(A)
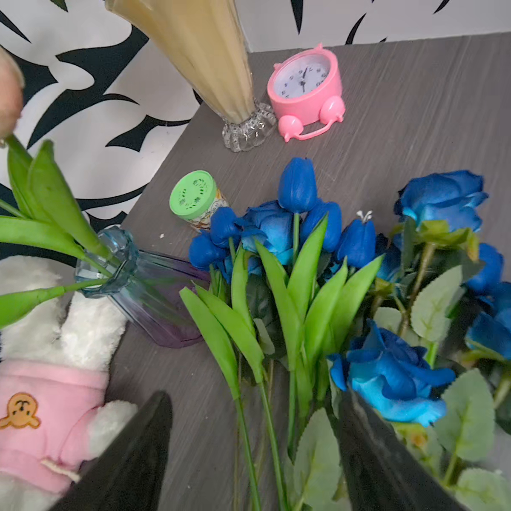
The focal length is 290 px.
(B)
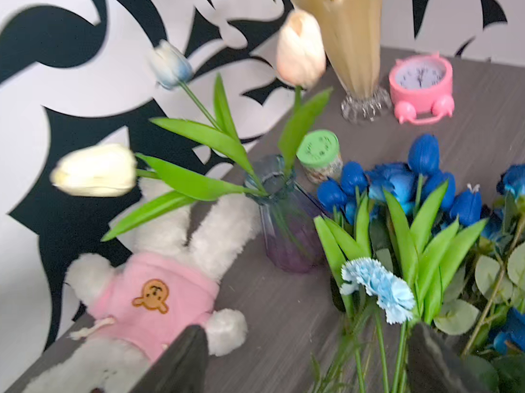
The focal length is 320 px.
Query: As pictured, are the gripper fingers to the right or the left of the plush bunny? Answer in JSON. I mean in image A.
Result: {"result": "right"}
